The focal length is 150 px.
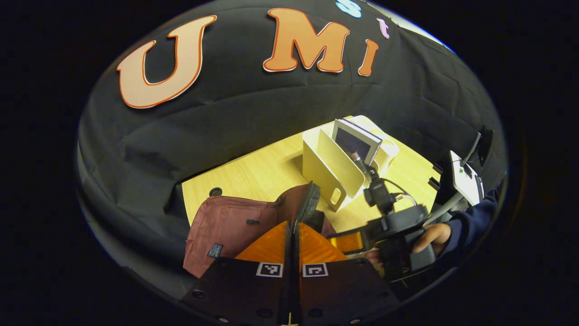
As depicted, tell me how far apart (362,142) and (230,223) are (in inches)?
16.77

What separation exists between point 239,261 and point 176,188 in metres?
0.61

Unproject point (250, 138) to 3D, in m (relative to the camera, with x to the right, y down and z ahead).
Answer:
(-0.148, -0.118, 0.544)

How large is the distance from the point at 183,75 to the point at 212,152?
1.099 feet

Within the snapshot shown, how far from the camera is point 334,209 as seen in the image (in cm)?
42.9

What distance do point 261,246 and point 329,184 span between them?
0.34m

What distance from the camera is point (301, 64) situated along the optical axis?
0.36 meters

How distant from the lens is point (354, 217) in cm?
40.5

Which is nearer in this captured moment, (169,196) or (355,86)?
(169,196)

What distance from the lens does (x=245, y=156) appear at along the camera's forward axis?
61.9 cm

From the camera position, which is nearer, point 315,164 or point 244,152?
point 315,164

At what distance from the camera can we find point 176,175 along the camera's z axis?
45.6cm

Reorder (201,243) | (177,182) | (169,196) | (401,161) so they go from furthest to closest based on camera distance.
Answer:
(401,161) > (177,182) > (169,196) > (201,243)

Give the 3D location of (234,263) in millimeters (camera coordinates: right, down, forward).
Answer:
(-32, 66, 63)

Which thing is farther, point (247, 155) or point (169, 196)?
point (247, 155)

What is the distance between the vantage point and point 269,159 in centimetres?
60.9

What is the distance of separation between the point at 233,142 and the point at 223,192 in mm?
213

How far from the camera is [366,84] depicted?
624mm

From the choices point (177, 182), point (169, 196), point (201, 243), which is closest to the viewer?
point (201, 243)

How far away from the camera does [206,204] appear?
33.1 cm

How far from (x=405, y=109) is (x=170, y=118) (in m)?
1.53

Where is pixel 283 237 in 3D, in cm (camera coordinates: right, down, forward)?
(-0.4, 6.9, 10.9)

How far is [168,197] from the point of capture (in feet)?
1.33
